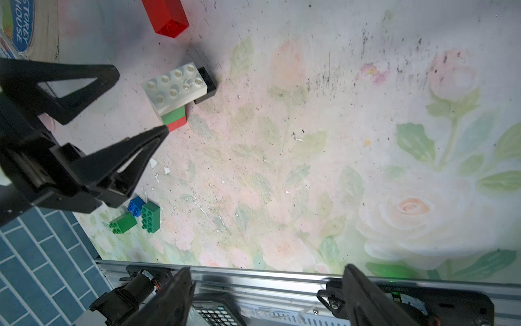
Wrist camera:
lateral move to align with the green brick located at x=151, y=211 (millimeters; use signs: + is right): -250
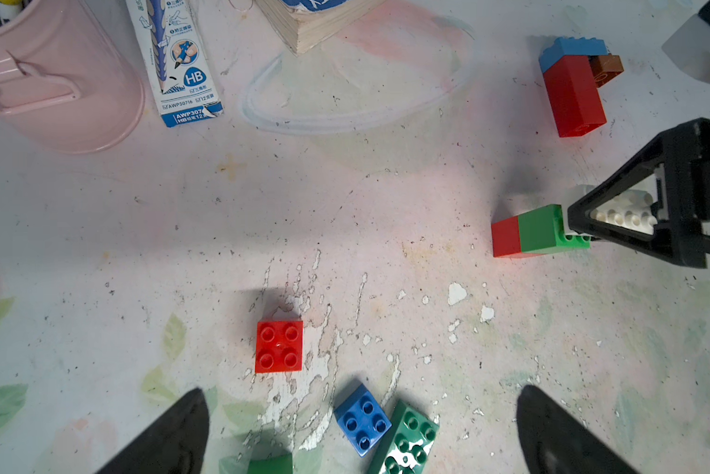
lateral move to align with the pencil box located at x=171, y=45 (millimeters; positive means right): -163
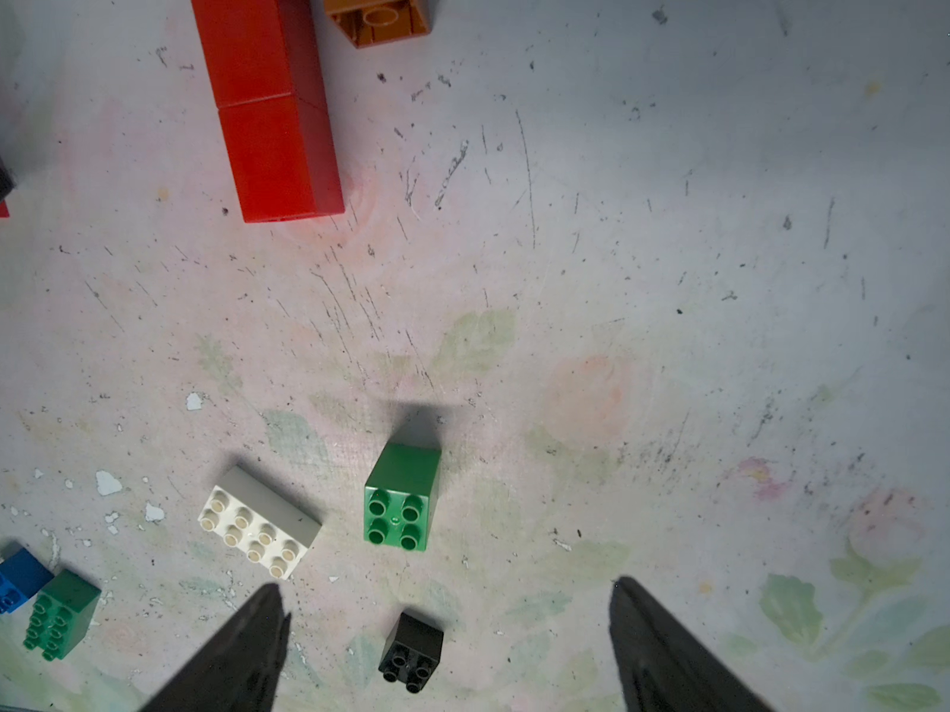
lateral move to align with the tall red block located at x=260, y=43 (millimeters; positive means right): -66
